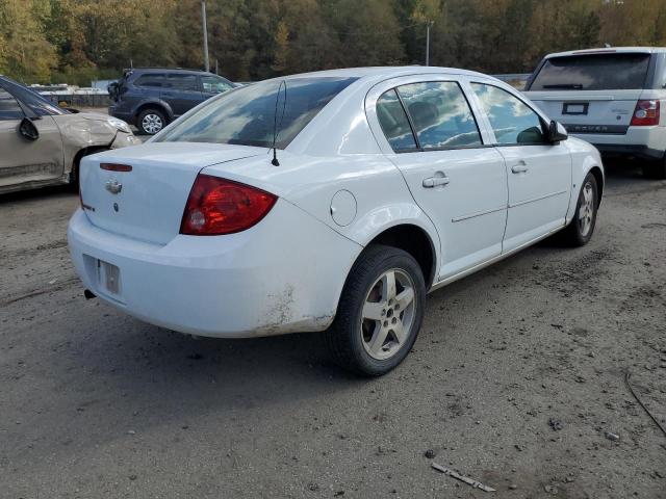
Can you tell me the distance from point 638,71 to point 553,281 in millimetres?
4776

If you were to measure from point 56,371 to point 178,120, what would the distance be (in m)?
1.68

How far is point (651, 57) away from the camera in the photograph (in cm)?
773

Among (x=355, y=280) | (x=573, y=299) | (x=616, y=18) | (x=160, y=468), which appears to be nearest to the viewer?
(x=160, y=468)

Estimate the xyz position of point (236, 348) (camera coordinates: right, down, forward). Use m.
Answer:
(-0.55, 0.57, 3.42)

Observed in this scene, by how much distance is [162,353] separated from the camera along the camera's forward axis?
337 centimetres

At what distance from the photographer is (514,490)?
7.34 feet

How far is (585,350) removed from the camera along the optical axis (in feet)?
10.9

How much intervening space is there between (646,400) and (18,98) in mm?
7099

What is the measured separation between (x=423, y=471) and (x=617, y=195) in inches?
249

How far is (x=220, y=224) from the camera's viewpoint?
97.8 inches

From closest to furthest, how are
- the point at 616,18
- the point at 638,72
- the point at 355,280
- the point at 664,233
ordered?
the point at 355,280 → the point at 664,233 → the point at 638,72 → the point at 616,18

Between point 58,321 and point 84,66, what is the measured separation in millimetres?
80408

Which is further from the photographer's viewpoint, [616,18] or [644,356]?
[616,18]

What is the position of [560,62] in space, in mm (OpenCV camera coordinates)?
(3197, -2626, 8336)

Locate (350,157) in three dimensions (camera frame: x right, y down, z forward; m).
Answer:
(0.08, -0.45, 2.87)

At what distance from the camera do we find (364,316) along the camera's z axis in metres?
2.92

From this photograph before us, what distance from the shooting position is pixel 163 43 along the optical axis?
75938 millimetres

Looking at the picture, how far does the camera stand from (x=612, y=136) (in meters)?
7.80

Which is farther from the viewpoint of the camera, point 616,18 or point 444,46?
point 444,46

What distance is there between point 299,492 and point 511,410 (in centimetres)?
110

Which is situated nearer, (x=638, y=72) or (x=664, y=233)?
(x=664, y=233)

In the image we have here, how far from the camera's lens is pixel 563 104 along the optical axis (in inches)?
320
